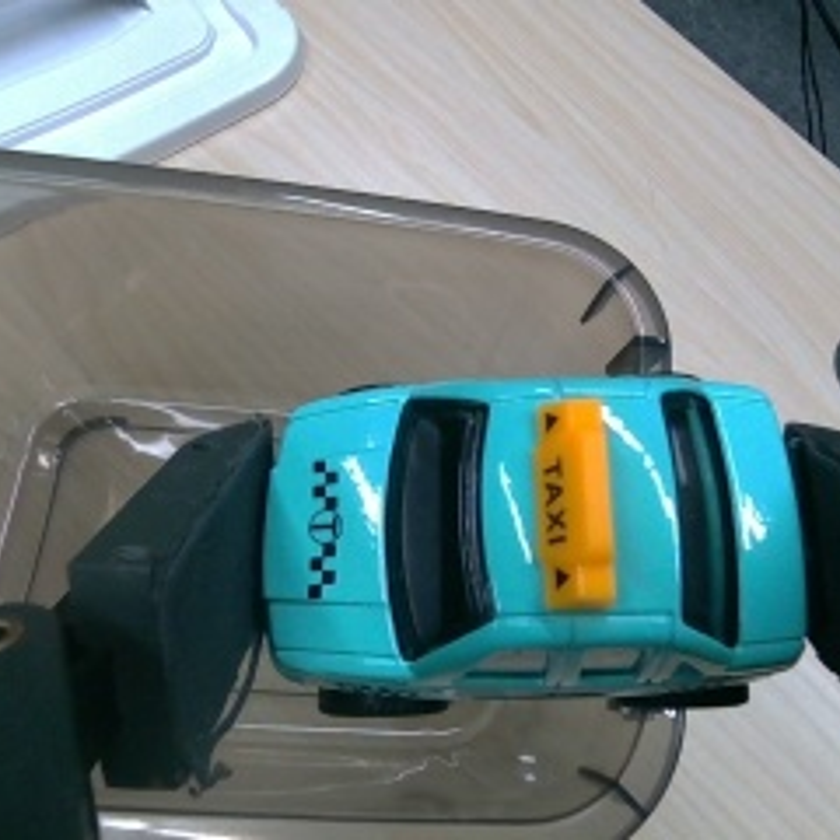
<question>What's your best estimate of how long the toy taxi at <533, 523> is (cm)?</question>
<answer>5.8 cm</answer>
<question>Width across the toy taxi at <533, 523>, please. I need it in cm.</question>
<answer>3.4 cm</answer>
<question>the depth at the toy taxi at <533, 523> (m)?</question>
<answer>0.078 m</answer>
